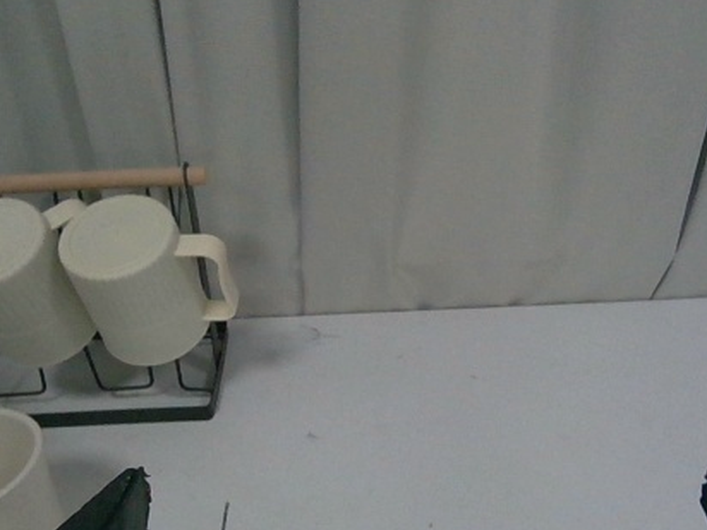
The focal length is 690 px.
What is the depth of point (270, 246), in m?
0.600
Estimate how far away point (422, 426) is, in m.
0.513
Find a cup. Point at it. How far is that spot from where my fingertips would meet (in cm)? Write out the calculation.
Where the fingertips would meet: pixel (398, 472), depth ≈ 10.0 cm
Cup: pixel (131, 266), depth ≈ 42.5 cm
Forward = object depth − fingertip depth = 42.5 − 10.0 = 32.5 cm
Right of the fingertips ≈ -14.1 cm
Down from the fingertips ≈ -5.5 cm
Distance = √(forward² + right² + down²) = √(32.5² + (-14.1)² + (-5.5)²) = 35.9 cm
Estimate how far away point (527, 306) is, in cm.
66.1
